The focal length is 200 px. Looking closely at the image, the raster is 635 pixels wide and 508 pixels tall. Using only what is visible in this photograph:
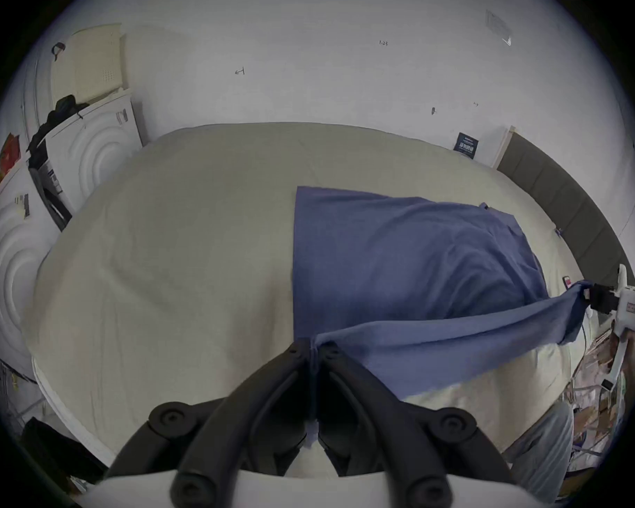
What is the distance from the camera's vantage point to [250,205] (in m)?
0.330

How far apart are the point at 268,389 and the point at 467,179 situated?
82.2 centimetres

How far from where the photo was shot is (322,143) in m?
0.575

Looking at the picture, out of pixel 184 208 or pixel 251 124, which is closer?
pixel 184 208

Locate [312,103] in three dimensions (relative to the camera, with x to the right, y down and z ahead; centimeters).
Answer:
(-2.0, -71.0, 76.1)

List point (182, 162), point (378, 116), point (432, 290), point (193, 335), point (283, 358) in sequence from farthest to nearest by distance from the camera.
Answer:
1. point (378, 116)
2. point (182, 162)
3. point (432, 290)
4. point (193, 335)
5. point (283, 358)

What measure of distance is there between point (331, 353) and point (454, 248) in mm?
300

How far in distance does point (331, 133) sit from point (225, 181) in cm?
48.5

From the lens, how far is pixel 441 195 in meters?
0.431

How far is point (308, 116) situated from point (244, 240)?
837 mm

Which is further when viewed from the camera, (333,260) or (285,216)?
(285,216)

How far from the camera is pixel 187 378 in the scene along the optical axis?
0.154 meters

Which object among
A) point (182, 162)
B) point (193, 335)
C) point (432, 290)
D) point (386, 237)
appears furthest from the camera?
point (182, 162)

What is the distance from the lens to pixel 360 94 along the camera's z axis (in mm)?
720

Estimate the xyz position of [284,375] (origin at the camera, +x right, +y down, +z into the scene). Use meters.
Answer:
(-0.014, 0.052, 0.074)

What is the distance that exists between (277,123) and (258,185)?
58.7 cm

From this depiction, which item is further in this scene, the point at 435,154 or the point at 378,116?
the point at 378,116

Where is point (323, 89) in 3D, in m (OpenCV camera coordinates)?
(0.029, -0.759, 0.707)

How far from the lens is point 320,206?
328mm

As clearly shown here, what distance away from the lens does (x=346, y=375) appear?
0.072m

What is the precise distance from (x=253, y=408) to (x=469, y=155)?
1453mm

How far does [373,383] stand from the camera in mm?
66

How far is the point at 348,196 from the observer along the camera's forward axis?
350 millimetres
